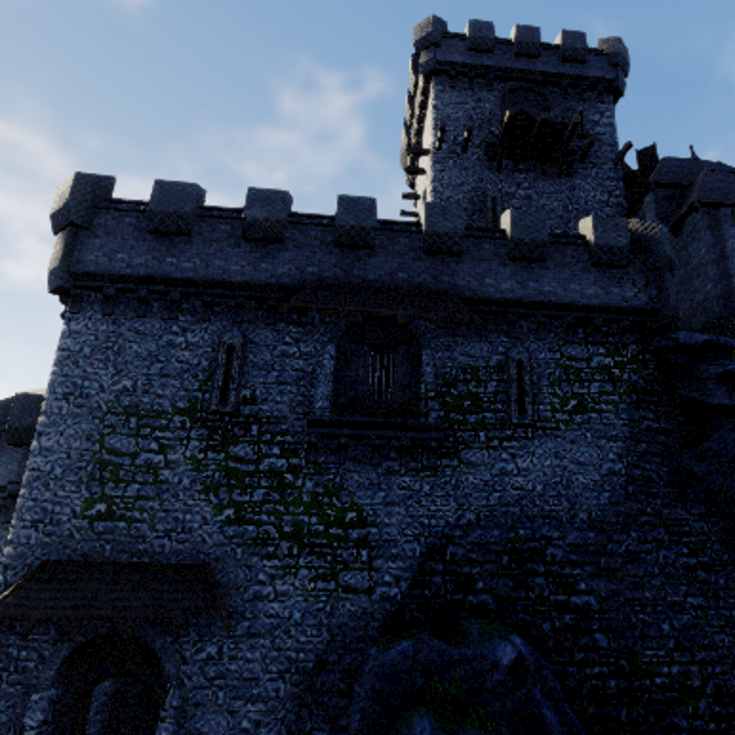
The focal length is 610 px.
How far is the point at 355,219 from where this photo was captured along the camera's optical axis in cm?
2046

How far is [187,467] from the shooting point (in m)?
18.8

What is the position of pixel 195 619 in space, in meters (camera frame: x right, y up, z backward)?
(-4.52, -6.74, -17.52)

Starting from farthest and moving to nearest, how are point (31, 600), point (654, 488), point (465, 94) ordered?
point (465, 94) → point (654, 488) → point (31, 600)

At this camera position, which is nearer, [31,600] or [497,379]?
[31,600]

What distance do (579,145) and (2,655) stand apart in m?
30.1

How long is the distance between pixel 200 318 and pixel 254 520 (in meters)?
6.53

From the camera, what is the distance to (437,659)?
14.9 meters

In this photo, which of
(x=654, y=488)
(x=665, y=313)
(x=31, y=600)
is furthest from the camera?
(x=665, y=313)

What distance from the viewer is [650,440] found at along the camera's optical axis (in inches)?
748

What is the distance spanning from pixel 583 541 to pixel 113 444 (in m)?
14.1

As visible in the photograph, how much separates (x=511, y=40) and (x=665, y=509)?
25.5 metres

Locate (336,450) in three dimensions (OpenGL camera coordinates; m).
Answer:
(-0.86, -2.47, -18.98)

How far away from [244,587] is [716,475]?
14.5m

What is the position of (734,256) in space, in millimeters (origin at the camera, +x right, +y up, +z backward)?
(13646, 4147, -21023)

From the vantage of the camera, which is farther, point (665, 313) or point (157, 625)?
point (665, 313)

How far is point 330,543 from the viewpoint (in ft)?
59.5

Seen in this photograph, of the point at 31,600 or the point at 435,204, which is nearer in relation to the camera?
the point at 31,600

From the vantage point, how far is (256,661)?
1719 cm

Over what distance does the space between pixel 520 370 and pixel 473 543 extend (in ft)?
18.8

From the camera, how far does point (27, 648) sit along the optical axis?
1732 centimetres

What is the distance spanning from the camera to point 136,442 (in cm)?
1899

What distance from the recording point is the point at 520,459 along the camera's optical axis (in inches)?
745
